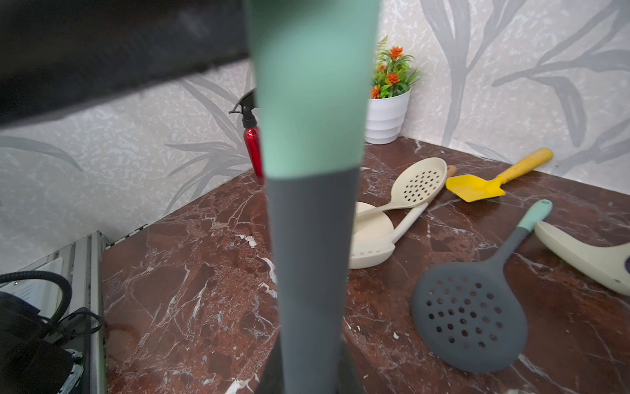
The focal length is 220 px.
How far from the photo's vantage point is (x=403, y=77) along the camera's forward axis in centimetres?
49.1

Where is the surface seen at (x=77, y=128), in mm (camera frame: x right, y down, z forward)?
(-445, -126, 427)

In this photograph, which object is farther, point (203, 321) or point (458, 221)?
point (458, 221)

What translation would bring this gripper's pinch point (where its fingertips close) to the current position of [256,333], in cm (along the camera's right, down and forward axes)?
(-6.6, 11.1, 18.9)

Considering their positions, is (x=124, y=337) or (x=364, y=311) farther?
(x=124, y=337)

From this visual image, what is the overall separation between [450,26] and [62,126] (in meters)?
0.771

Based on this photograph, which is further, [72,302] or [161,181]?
[161,181]

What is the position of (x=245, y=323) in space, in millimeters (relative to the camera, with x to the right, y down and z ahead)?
(-84, 156, 297)

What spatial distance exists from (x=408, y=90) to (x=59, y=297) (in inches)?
30.47

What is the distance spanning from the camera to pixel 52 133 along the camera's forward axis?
0.409 m

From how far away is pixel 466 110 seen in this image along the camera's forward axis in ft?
1.607

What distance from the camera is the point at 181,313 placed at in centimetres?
32.2

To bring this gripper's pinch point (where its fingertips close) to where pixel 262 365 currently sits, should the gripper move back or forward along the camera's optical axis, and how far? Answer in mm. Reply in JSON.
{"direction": "back", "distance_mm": 29}

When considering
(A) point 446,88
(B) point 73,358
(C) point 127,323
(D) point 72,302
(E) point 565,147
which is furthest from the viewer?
(A) point 446,88

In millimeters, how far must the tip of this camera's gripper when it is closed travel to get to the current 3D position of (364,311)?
219

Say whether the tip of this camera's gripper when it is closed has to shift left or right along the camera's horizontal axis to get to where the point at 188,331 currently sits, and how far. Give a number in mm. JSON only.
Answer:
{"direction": "left", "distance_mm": 163}

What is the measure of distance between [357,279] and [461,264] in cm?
12.8

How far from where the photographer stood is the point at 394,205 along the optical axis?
395mm

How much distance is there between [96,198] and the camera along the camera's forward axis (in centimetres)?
48.4

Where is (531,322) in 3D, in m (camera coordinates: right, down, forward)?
(0.250, 0.129, 0.247)

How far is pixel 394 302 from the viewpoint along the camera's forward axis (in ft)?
0.938

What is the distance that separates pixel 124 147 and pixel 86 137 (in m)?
0.059

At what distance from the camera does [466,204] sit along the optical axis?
15.21 inches

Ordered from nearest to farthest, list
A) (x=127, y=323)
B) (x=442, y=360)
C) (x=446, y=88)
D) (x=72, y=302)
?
(x=442, y=360)
(x=127, y=323)
(x=72, y=302)
(x=446, y=88)

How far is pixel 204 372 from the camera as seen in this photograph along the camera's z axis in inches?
10.31

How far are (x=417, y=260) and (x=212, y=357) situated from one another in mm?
298

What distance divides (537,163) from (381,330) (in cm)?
41.1
